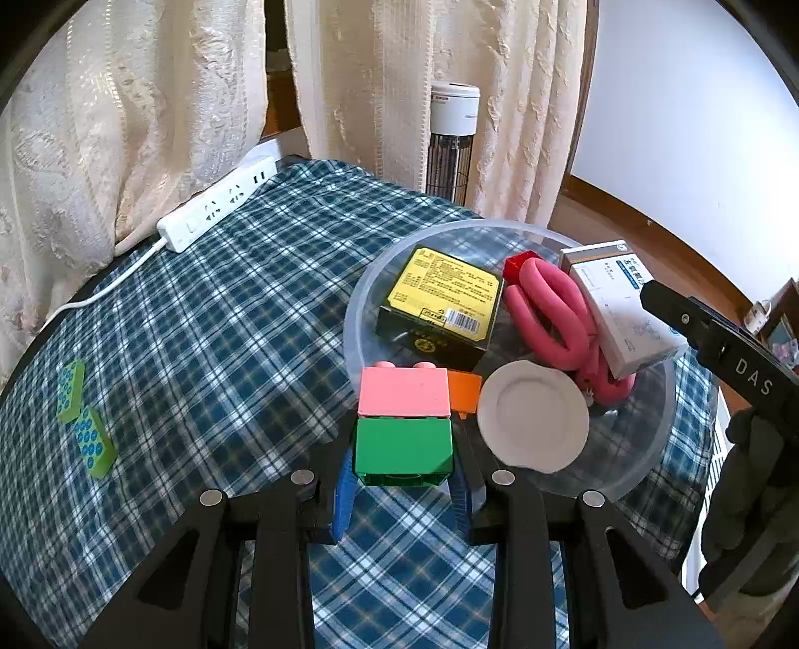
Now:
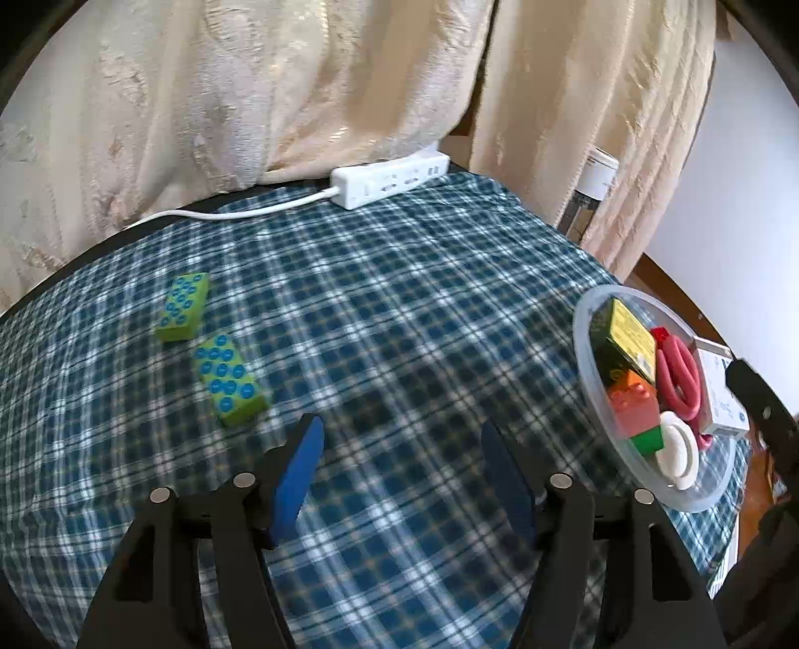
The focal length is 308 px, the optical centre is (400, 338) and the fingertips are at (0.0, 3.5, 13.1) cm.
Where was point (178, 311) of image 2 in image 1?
[65, 398]
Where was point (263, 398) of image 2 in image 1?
[112, 451]
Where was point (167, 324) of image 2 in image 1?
[61, 411]
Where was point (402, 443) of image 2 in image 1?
[193, 469]
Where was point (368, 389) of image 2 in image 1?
[171, 426]
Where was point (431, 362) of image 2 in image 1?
[216, 386]
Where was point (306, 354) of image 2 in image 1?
[136, 406]
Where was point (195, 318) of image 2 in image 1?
[76, 399]
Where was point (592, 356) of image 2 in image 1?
[361, 336]
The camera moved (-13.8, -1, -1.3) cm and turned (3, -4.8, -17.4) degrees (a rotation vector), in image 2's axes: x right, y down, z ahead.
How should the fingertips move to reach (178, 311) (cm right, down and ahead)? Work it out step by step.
Same point in image 1: (65, 398)
Lens distortion: too large to triangulate
Depth by eye ≈ 18.8 cm
Right of the camera ≈ -16.8 cm
Down from the camera ≈ -2.0 cm
Offset = (right, down, depth) − fingertips = (-16.8, -2.0, 18.8) − (0.0, 3.5, 13.1) = (-16.8, -5.5, 5.7) cm
Is that point where the fingertips would close? no
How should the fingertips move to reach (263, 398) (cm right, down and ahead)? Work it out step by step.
Same point in image 1: (112, 451)
Lens distortion: too large to triangulate
Depth by eye ≈ 16.3 cm
Right of the camera ≈ -7.9 cm
Down from the camera ≈ 3.5 cm
Offset = (right, down, depth) − fingertips = (-7.9, 3.5, 16.3) − (0.0, 3.5, 13.1) = (-7.9, 0.0, 3.2) cm
Is that point where the fingertips would close? no
